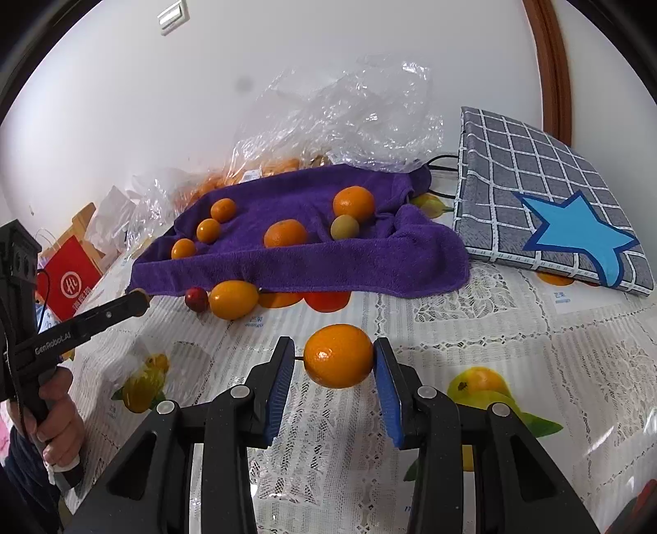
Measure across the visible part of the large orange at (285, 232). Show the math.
True span ≈ 4.0 cm
Endpoints: (264, 235), (306, 230)
Span in the image = √((306 - 264)² + (235 - 230)²) = 42 px
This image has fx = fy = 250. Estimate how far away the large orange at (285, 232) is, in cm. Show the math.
Depth = focal length · true span / span in the image = 250 · 4.0 / 42 = 23.8 cm
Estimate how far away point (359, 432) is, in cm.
11.6
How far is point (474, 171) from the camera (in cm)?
23.7
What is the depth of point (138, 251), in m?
0.37
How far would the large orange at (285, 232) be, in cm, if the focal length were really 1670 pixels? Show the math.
Depth = focal length · true span / span in the image = 1670 · 4.0 / 42 = 159.0 cm
